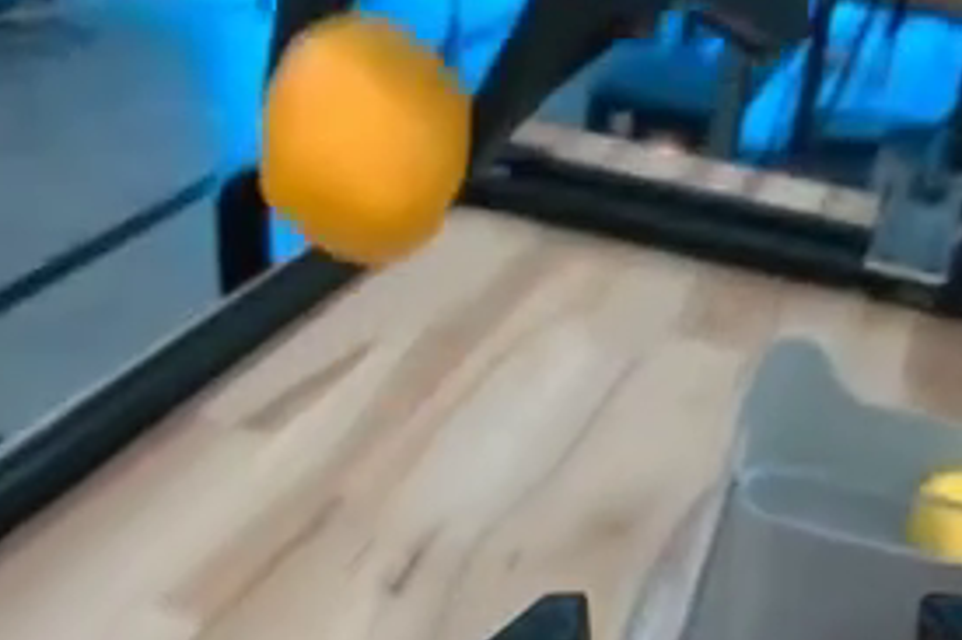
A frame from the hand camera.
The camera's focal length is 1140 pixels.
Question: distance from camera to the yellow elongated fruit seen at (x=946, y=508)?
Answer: 0.467 m

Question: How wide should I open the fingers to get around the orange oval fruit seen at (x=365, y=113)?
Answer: 0.050 m

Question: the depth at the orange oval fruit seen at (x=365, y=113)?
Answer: 0.269 m

